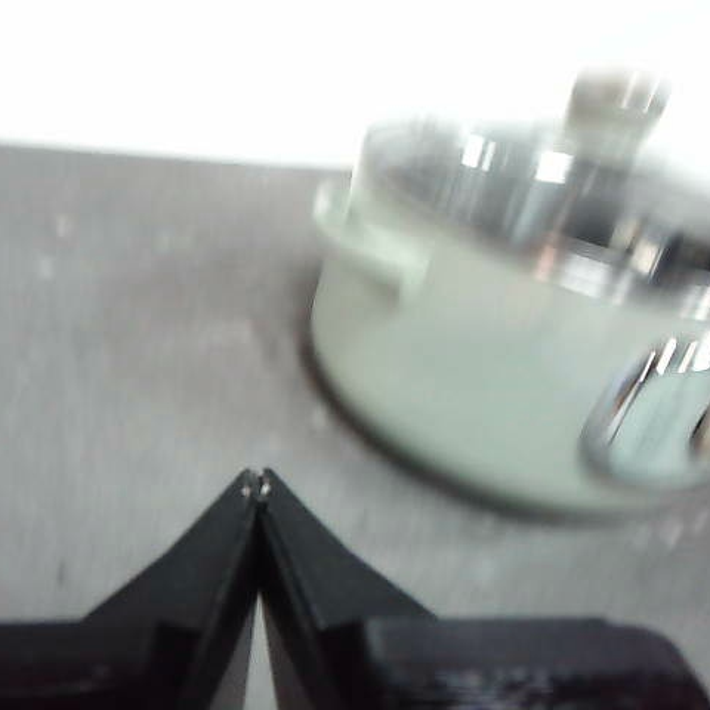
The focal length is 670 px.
In the direction the fingers point, how far is the pot at (512,372) ahead of the jaws?

Approximately 6.6 inches.

The pot at (512,372), left or right of the fingertips, and how much?

Right by 4.6 inches.

